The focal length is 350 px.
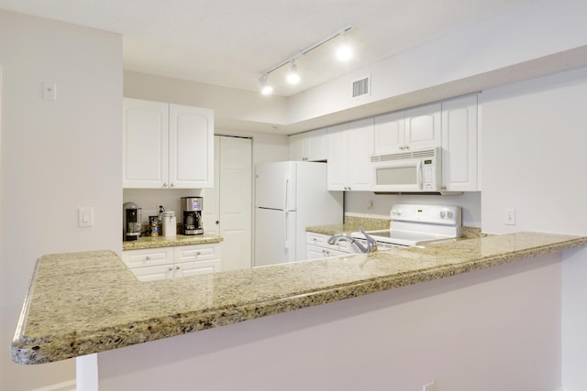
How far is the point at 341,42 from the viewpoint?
8.72ft

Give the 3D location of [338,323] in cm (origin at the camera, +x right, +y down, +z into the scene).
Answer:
(16, 45, 122)

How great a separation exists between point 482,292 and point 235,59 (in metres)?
2.56

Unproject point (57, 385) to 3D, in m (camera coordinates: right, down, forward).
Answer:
(-1.54, 1.24, 2.28)

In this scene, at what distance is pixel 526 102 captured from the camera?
8.06ft

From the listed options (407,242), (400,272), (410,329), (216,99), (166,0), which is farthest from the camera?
(216,99)

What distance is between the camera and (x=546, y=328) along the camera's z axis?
2133mm

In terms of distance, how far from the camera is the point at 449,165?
2938 mm

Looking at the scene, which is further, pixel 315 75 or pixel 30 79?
pixel 315 75

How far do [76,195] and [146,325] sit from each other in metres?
2.01

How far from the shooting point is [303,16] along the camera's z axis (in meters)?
2.29

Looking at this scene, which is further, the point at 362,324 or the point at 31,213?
the point at 31,213

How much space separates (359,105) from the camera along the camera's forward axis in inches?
128

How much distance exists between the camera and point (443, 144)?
2.98 metres

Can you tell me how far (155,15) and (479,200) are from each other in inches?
113

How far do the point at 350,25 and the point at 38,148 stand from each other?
2.22m

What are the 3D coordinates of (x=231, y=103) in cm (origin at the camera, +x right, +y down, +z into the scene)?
(-68, -102, 385)

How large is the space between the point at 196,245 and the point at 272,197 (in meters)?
1.27

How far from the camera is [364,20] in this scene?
2336 mm

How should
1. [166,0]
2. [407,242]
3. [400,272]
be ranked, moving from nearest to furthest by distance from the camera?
[400,272] → [166,0] → [407,242]

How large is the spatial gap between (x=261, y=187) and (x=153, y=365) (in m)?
3.62

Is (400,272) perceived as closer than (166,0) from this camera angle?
Yes

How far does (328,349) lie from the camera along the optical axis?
1.20 metres
